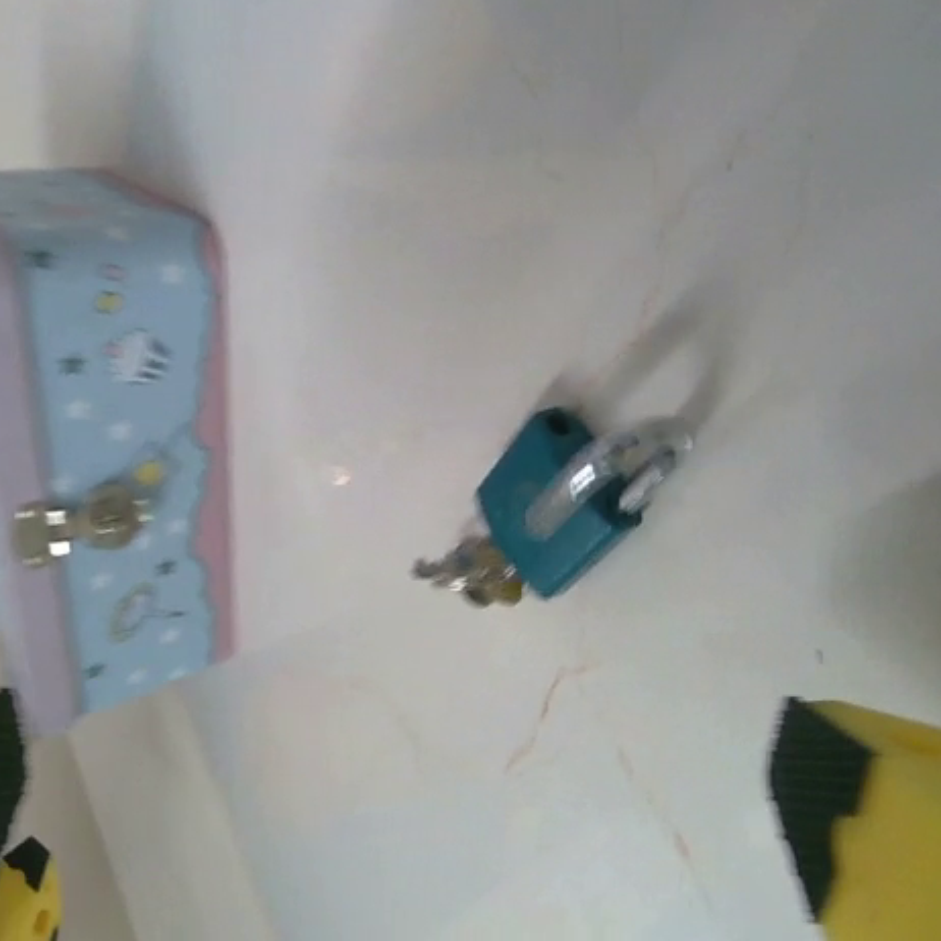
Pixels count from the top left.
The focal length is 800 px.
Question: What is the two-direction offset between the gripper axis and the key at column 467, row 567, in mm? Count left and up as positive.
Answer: (-15, -27)

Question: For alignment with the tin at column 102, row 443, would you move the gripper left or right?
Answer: left

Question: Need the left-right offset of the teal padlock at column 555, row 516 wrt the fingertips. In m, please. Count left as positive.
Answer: -0.025

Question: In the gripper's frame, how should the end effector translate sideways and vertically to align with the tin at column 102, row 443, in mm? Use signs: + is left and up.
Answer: (89, -34)

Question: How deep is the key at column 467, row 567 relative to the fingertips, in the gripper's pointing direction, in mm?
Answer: 73

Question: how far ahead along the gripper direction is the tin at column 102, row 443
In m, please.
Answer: 0.147

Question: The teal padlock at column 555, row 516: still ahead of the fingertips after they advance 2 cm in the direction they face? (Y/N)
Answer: Y

